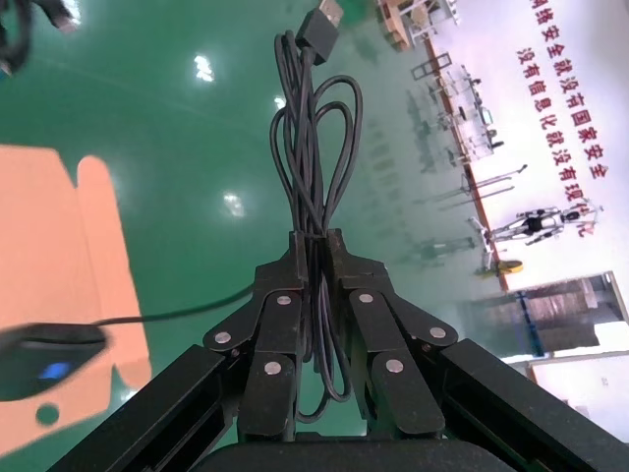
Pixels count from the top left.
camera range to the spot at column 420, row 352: 10.0 centimeters
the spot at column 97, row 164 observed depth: 55.9 centimeters
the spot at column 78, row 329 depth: 47.0 centimeters
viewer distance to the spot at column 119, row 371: 49.8 centimeters
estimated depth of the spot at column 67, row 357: 45.2 centimeters
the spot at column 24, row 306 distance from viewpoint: 42.9 centimeters
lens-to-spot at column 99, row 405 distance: 47.0 centimeters
